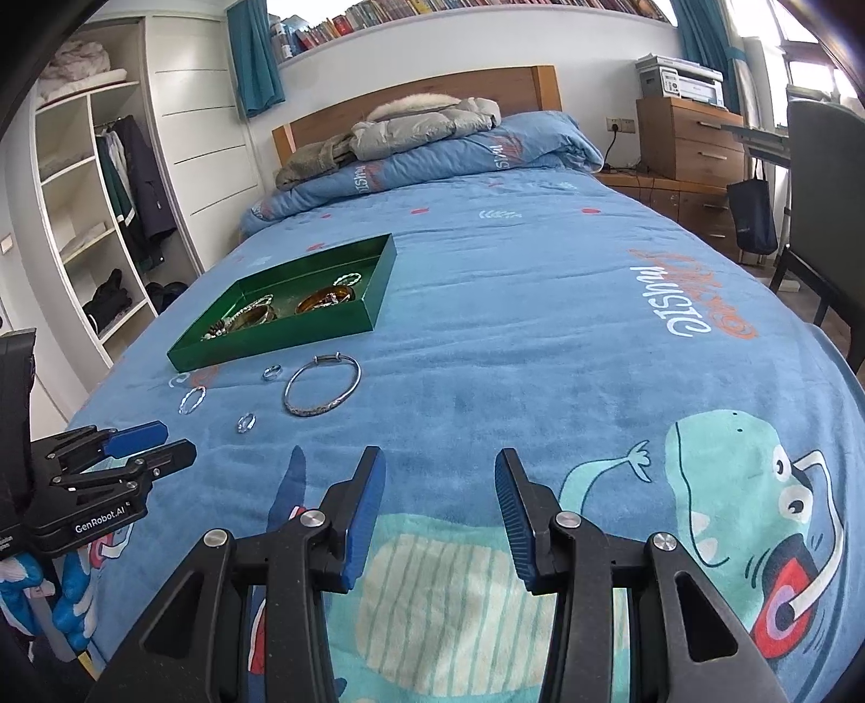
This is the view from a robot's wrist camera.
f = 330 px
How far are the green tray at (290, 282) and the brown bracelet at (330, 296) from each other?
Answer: 19 cm
